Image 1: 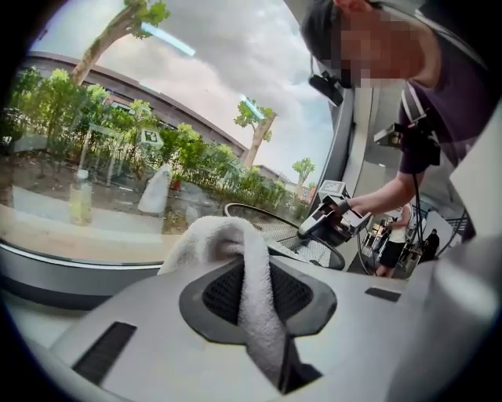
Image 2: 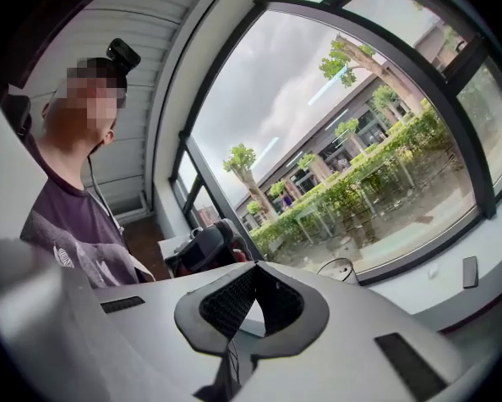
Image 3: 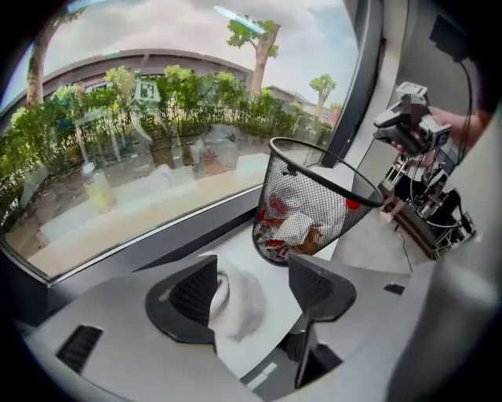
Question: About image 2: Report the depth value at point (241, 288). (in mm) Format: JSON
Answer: {"result_mm": 86}

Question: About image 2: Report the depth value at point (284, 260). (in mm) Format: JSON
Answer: {"result_mm": 1027}

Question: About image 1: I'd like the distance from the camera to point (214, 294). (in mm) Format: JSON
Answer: {"result_mm": 61}

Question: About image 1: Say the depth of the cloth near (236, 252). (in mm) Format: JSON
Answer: {"result_mm": 102}

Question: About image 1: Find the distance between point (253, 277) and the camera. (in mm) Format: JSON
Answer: {"result_mm": 86}

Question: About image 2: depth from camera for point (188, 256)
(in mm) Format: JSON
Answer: {"result_mm": 144}

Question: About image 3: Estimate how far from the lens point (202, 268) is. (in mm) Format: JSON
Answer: {"result_mm": 68}

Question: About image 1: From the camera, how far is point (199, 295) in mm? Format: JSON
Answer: {"result_mm": 50}

